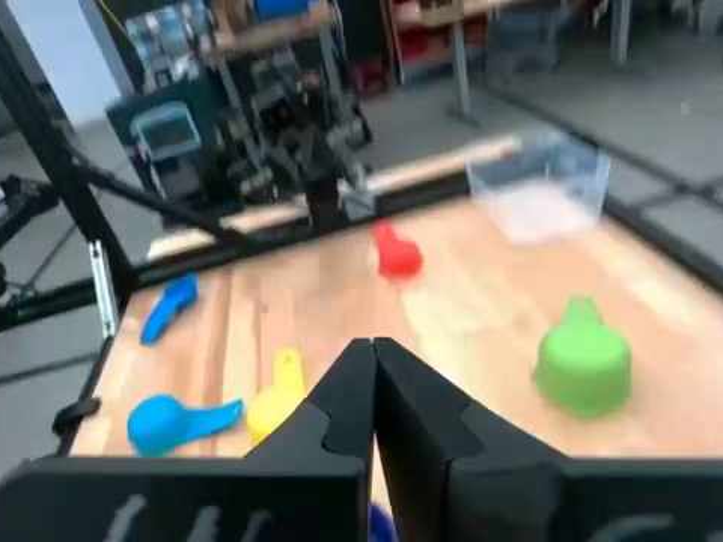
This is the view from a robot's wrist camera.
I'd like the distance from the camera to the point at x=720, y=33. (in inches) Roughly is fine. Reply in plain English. About 138 in.
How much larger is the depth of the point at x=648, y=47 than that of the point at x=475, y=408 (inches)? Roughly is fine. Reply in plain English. That's about 142 in.
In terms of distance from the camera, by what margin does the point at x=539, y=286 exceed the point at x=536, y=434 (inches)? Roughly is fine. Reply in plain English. 6 in behind.
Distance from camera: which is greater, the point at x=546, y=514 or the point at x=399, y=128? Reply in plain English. It's the point at x=399, y=128.
